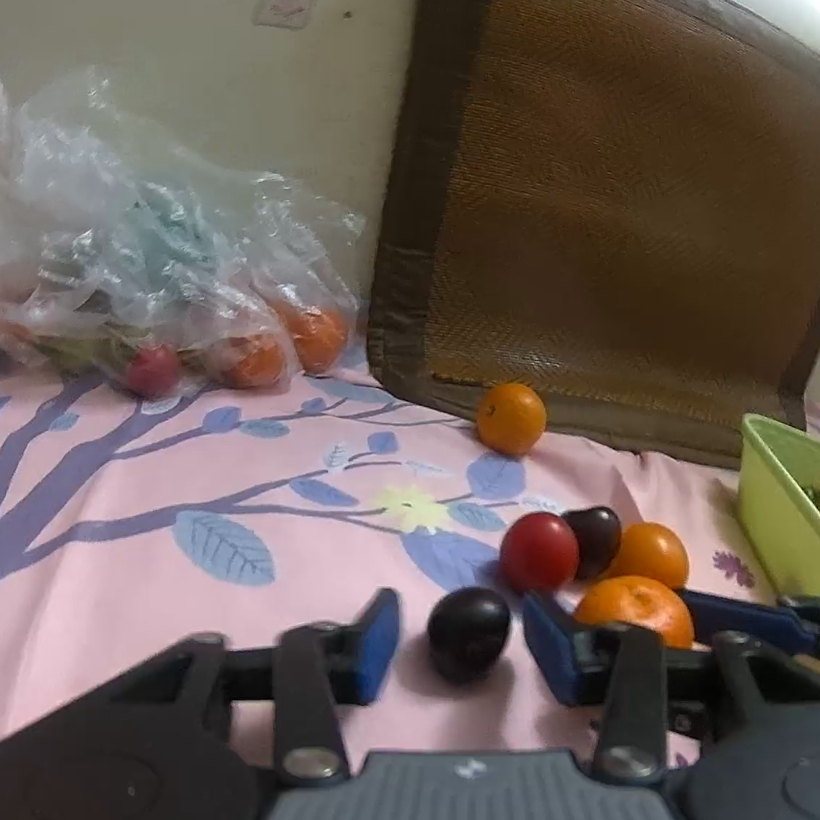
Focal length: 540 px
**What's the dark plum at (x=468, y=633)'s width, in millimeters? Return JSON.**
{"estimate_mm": 24}

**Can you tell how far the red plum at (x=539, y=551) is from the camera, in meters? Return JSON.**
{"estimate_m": 0.18}

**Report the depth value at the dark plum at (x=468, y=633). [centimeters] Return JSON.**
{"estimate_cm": 14}

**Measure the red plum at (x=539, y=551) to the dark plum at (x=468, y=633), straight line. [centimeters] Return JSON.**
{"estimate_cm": 5}

